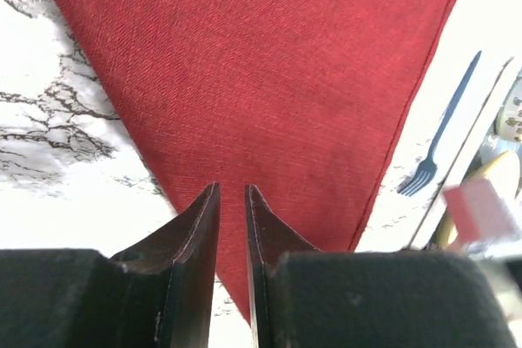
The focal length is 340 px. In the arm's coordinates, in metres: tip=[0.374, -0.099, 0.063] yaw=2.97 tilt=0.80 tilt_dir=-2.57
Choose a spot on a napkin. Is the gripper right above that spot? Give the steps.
Napkin: at (262, 62)
Going straight down, the gripper lands at: (183, 160)
Error right in the picture ≈ 0.054 m
Error up in the picture ≈ 0.047 m
Picture right, in the arm's axes = (cos(yaw), sin(yaw)) = (cos(2.97), sin(2.97)) = (-0.985, 0.171)
Picture up, in the arm's axes = (-sin(yaw), cos(yaw)) = (-0.171, -0.985)
Move = error right × picture right + error up × picture up = 0.054 × (-0.985, 0.171) + 0.047 × (-0.171, -0.985) = (-0.061, -0.037) m
Target = tip + move = (0.374, -0.099) + (-0.061, -0.037) = (0.313, -0.136) m
Distance to move = √((-0.061)² + (-0.037)²) = 0.071 m
Lined up (within 0.02 m)? 0.071 ≥ 0.02, so no
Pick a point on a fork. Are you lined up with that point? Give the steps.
Fork: at (426, 171)
Going straight down, the gripper lands at: (183, 160)
Error right in the picture ≈ 0.291 m
Error up in the picture ≈ -0.089 m
Picture right, in the arm's axes = (cos(yaw), sin(yaw)) = (cos(2.97), sin(2.97)) = (-0.985, 0.171)
Picture up, in the arm's axes = (-sin(yaw), cos(yaw)) = (-0.171, -0.985)
Move = error right × picture right + error up × picture up = 0.291 × (-0.985, 0.171) + (-0.089) × (-0.171, -0.985) = (-0.271, 0.137) m
Target = tip + move = (0.374, -0.099) + (-0.271, 0.137) = (0.103, 0.038) m
Distance to move = √((-0.271)² + 0.137²) = 0.304 m
Lined up (within 0.02 m)? 0.304 ≥ 0.02, so no
